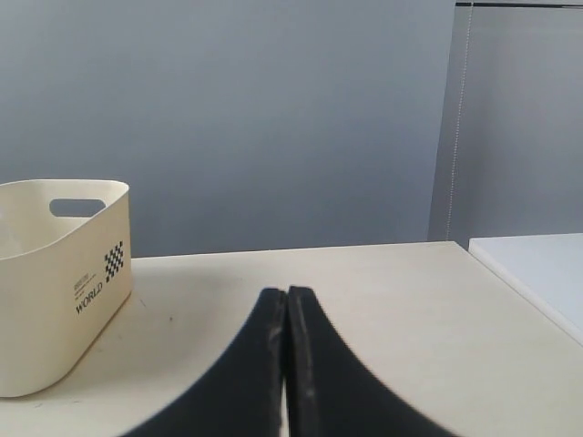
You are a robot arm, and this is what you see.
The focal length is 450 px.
(1) How far apart are the dark grey wall seen at (229,119) and the spot at (237,43) in real space, point to point in m? Digits only.
Solution: 0.155
(2) So how far away from us is the dark grey wall seen at (229,119) in this picture in m? Digits only.
Solution: 0.959
(3) Farther one, the spot at (171,307) or the spot at (485,34)?
Solution: spot at (485,34)
(4) Report the depth value at the spot at (237,43). (in m) Digits only.
Solution: 0.914
(5) From the camera's point of view, is the spot at (410,373) more than 0.31 metres away? (Y/N)
Solution: Y
(6) Give the depth of the spot at (76,386) relative to the camera. (in m) Digits only.
Solution: 0.431
(7) The spot at (456,50) closer than 2 metres to the lens? (Y/N)
Solution: Y
